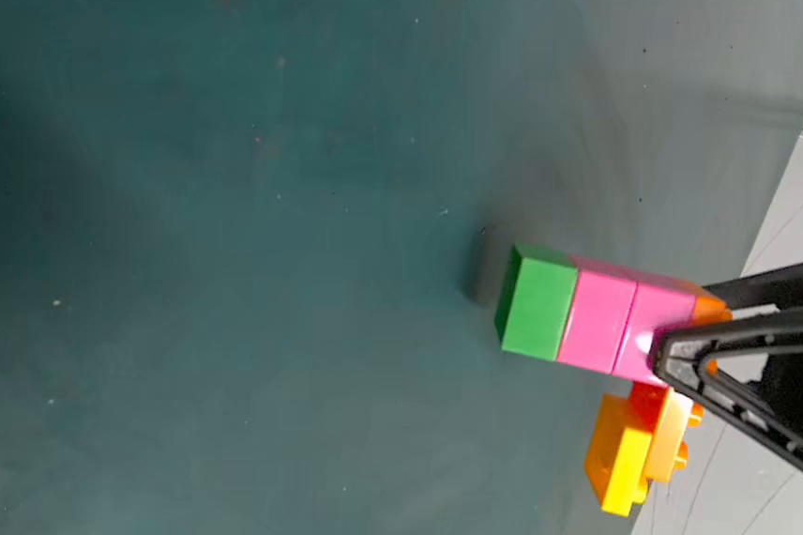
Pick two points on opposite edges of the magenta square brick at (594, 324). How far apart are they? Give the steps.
Real size ≈ 3.3 cm
Edge pixels: (585, 368), (607, 267)
Size in pixels = √((607 − 585)² + (368 − 267)²) = 103 px
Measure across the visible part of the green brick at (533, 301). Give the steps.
Real size ≈ 2.3 cm
Edge pixels: (502, 293), (568, 310)
Size in pixels = √((568 − 502)² + (310 − 293)²) = 68 px
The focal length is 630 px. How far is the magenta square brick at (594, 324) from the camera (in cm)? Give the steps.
Distance from the camera = focal length × real size ÷ size in pixels = 630 × 3.3 ÷ 103 = 20.2 cm
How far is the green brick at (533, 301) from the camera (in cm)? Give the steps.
Distance from the camera = focal length × real size ÷ size in pixels = 630 × 2.3 ÷ 68 = 21.3 cm
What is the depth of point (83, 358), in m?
0.124
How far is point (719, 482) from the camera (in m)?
0.734
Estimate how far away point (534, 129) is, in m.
0.241
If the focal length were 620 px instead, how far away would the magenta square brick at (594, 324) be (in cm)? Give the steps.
Distance from the camera = focal length × real size ÷ size in pixels = 620 × 3.3 ÷ 103 = 19.9 cm
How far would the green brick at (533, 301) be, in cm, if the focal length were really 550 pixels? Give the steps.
Distance from the camera = focal length × real size ÷ size in pixels = 550 × 2.3 ÷ 68 = 18.6 cm
